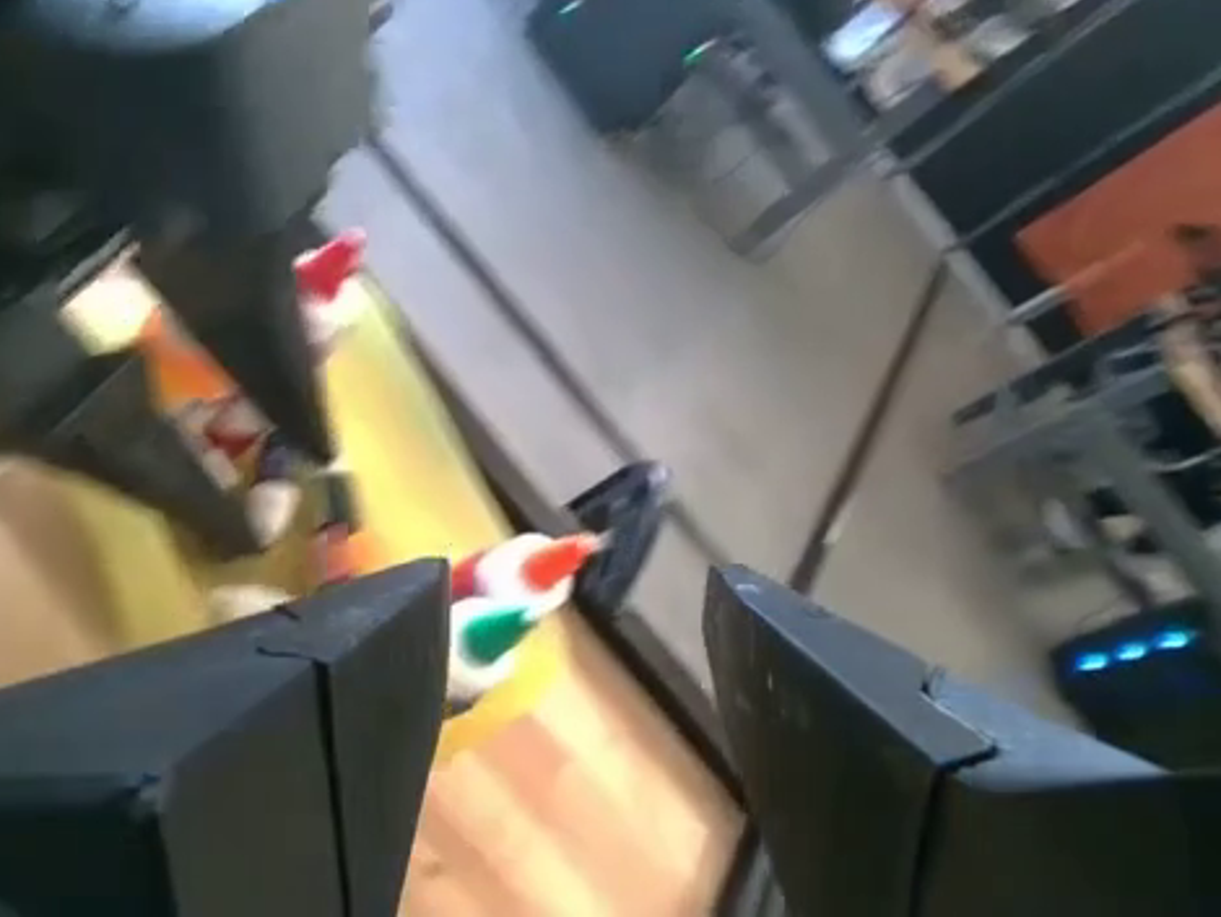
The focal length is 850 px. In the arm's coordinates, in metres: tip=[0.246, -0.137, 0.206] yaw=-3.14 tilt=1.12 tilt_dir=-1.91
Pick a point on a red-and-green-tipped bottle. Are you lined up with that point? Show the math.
Red-and-green-tipped bottle: at (505, 616)
Going straight down, the gripper lands at: (126, 877)
Offset right in the picture ≈ 0.064 m
Offset up in the picture ≈ 0.062 m
Picture right, in the arm's axes = (cos(yaw), sin(yaw)) = (cos(-3.14), sin(-3.14)) = (-1.000, -0.002)
Picture up, in the arm's axes = (-sin(yaw), cos(yaw)) = (0.002, -1.000)
Move = offset right × picture right + offset up × picture up = 0.064 × (-1.000, -0.002) + 0.062 × (0.002, -1.000) = (-0.064, -0.062) m
Goal = tip + move = (0.246, -0.137) + (-0.064, -0.062) = (0.182, -0.199) m
Distance to move = √((-0.064)² + (-0.062)²) = 0.089 m
Lined up (within 0.02 m)? 0.089 ≥ 0.02, so no
